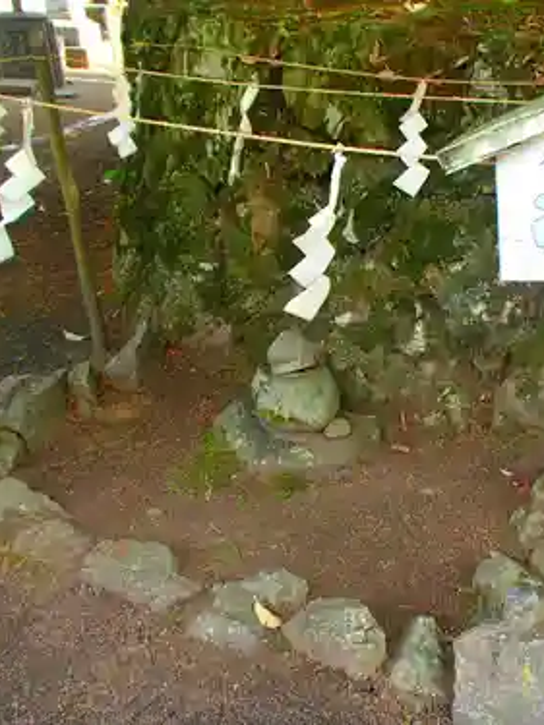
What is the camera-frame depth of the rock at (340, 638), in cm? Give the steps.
Edges: (282, 633), (385, 634)
True size across the view ≈ 38.8 cm
Size in the image = sqrt((385 - 282)^2 + (634 - 633)^2) = 103 px
Focal length ≈ 900 px
Depth = focal length * true size / size in the image = 900 * 38.8 / 103 = 339.0 cm
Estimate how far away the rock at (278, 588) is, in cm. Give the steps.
Edges: (245, 578), (302, 606)
True size across the view ≈ 25.8 cm
Size in the image = sqrt((302 - 245)^2 + (606 - 578)^2) = 64 px
Depth = focal length * true size / size in the image = 900 * 25.8 / 64 = 362.8 cm
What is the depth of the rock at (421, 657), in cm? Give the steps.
Edges: (417, 615), (417, 712)
True size across the view ≈ 35.4 cm
Size in the image = 712 - 615 = 97 px
Depth = focal length * true size / size in the image = 900 * 35.4 / 97 = 328.5 cm
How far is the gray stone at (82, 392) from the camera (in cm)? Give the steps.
Edges: (76, 362), (90, 417)
True size across the view ≈ 32.4 cm
Size in the image = sqrt((90 - 76)^2 + (417 - 362)^2) = 57 px
Depth = focal length * true size / size in the image = 900 * 32.4 / 57 = 511.6 cm
